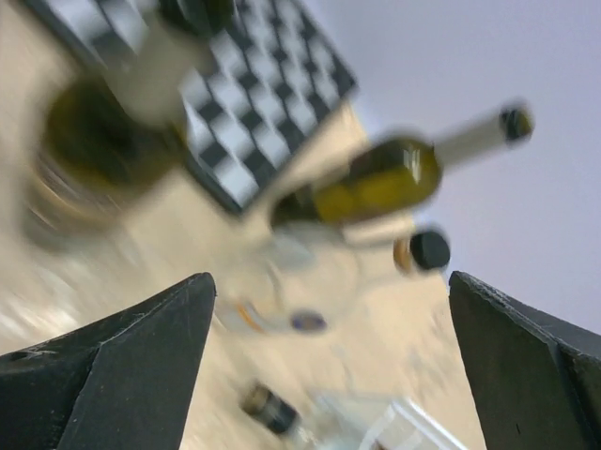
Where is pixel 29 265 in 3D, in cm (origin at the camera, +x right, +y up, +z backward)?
(-21.4, -3.2, -33.8)

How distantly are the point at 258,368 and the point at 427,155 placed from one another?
0.904ft

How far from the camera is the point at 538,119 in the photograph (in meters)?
0.486

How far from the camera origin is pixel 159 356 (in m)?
0.105

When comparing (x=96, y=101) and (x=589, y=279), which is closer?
(x=96, y=101)

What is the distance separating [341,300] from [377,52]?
0.357 metres

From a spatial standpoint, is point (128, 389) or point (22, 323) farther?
point (22, 323)

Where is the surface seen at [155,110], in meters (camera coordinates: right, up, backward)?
(-0.063, 0.050, -0.185)

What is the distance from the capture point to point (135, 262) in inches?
15.16

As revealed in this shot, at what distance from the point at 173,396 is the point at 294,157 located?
40.8cm

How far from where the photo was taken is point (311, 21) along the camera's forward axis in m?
0.577

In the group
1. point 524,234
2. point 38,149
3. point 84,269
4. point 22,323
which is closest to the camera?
point 38,149

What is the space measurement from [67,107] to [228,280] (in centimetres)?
26.6

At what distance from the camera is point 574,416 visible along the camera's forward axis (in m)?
0.067

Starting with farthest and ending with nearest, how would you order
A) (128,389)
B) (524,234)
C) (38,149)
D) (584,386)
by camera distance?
1. (524,234)
2. (38,149)
3. (128,389)
4. (584,386)

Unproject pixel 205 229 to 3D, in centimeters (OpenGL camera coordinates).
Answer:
(-9.8, -0.4, -43.2)

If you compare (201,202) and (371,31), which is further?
(371,31)

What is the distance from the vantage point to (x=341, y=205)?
38.9cm

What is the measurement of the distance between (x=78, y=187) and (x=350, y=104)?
1.539 ft

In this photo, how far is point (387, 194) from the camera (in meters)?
0.350

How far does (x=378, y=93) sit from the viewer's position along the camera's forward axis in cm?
61.1

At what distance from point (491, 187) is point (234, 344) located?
16.04 inches

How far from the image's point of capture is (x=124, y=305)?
1.215 feet
